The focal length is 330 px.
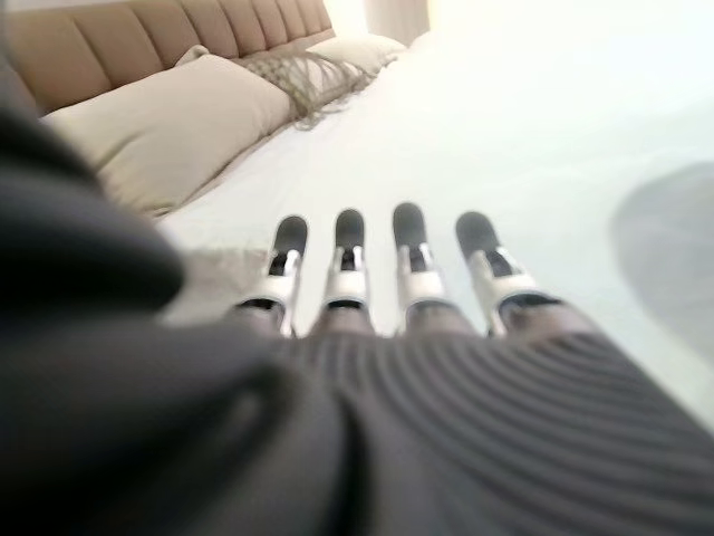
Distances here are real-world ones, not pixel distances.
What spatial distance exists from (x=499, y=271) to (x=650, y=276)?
7.19 inches

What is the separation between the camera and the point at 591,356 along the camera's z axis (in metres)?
0.061

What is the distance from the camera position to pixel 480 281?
10.4cm

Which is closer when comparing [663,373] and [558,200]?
[663,373]

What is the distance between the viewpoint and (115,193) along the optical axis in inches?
25.81

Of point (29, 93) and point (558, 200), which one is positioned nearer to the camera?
point (558, 200)

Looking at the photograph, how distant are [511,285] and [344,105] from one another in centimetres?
98.0

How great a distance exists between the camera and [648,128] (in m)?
0.285

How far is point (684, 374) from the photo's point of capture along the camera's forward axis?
17.9 cm

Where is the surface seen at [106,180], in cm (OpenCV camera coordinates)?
(-43.4, -16.2, 65.8)

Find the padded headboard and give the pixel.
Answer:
[146, 32]

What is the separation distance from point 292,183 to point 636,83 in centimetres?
42.1

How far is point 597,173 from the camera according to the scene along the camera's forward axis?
0.272 m

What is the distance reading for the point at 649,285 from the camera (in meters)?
0.206

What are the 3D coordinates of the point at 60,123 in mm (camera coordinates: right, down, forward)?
(-532, -277, 667)

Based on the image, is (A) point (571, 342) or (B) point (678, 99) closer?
(A) point (571, 342)

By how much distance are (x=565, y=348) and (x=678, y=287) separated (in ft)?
0.700

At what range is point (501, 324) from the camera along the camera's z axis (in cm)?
8.9
